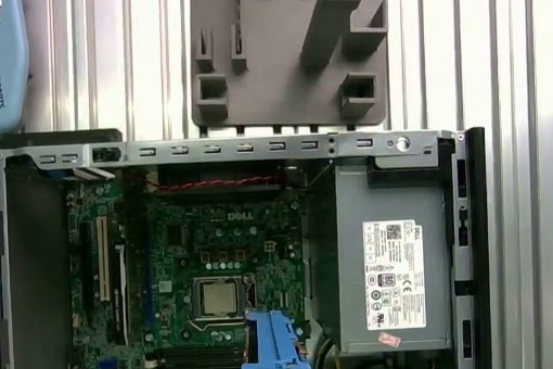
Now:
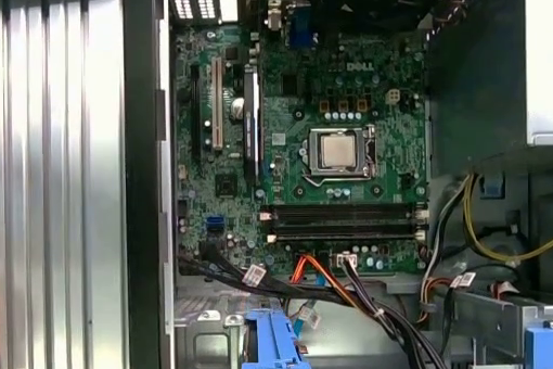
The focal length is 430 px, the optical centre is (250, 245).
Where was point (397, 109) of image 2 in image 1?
[276, 255]
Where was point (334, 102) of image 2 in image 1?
[216, 251]
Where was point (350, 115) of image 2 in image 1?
[230, 265]
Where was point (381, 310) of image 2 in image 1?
out of view
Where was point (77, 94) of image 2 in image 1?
out of view
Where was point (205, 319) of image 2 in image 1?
out of view
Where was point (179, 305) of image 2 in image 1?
out of view
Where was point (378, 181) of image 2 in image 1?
hidden
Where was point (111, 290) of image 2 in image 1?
out of view
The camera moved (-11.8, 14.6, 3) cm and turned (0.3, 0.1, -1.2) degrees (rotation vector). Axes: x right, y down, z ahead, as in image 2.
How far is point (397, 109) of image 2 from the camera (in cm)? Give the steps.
In image 1: (276, 255)
Lens distortion: small
With the camera's turn undone = (276, 255) rotated by (-0.3, -0.1, 1.2) degrees = (275, 258)
Shift in y = 258 - 109 = 149 px
Pixels from centre = 258 - 245 = 13 px
Depth = (focal length · move down - pixels from centre · move ahead) / shift = (430 · 14.6 - 13 · 3) / 149 = (6278 - 39) / 149 = 6239 / 149 = 41.9 cm
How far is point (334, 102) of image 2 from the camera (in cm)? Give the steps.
In image 1: (216, 251)
Lens distortion: small
With the camera's turn undone = (216, 251) rotated by (-0.3, -0.1, 1.2) degrees = (215, 253)
Shift in y = 253 - 102 = 151 px
Pixels from centre = 253 - 245 = 8 px
Depth = (focal length · move down - pixels from centre · move ahead) / shift = (430 · 14.6 - 8 · 3) / 151 = (6278 - 24) / 151 = 6254 / 151 = 41.4 cm
